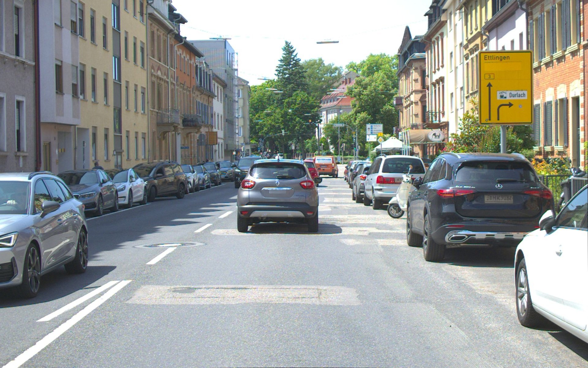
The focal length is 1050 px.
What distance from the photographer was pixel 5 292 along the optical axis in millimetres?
11743

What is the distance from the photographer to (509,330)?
969 centimetres

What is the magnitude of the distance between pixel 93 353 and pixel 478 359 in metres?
3.09

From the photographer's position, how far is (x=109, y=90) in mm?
51505

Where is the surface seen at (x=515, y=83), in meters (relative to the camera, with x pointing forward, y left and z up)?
(29.01, -6.18, 2.66)

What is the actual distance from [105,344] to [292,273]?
5.67 metres

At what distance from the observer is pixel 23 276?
38.9 ft

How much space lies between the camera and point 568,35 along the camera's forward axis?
119ft

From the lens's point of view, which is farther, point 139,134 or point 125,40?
point 139,134

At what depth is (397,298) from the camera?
11956mm

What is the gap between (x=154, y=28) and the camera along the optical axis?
65.4 meters

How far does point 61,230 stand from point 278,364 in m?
5.82

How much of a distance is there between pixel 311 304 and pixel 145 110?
2016 inches

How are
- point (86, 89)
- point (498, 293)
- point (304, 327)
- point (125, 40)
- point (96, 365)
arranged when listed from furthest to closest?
point (125, 40), point (86, 89), point (498, 293), point (304, 327), point (96, 365)

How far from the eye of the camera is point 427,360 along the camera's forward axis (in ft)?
27.1

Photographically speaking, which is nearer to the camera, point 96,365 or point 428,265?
point 96,365

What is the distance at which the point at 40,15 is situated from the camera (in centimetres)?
3913

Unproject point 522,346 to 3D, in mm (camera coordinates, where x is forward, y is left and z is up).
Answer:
(8881, -1948, -1393)

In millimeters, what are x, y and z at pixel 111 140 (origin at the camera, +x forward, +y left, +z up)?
(51661, 8895, 1931)

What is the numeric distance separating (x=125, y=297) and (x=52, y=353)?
3.50 metres

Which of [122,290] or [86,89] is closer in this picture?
[122,290]

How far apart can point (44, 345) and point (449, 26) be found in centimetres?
6950

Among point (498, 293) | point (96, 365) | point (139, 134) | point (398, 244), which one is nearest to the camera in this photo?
point (96, 365)
